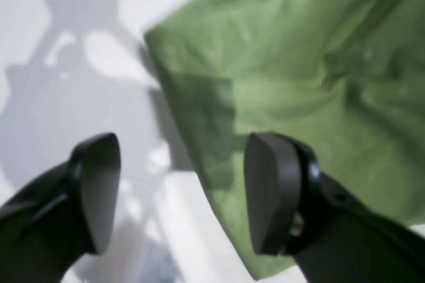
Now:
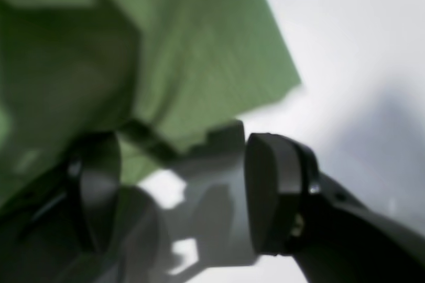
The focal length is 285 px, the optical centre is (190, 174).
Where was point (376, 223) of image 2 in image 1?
on the gripper
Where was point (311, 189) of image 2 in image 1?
on the gripper
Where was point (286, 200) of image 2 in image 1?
on the gripper
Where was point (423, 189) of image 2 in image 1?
out of view
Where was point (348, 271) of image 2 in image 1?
on the gripper
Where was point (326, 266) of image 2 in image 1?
on the gripper
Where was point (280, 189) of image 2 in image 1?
on the gripper
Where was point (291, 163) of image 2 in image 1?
on the gripper
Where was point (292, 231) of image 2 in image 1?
on the gripper
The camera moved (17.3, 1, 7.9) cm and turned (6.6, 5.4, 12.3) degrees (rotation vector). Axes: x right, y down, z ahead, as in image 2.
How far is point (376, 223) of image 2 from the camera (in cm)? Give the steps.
In image 1: it moves with the camera, so can't triangulate
Depth by eye ≈ 6.2 cm
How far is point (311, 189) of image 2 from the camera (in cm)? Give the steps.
In image 1: it moves with the camera, so can't triangulate
Depth by eye ≈ 7.6 cm
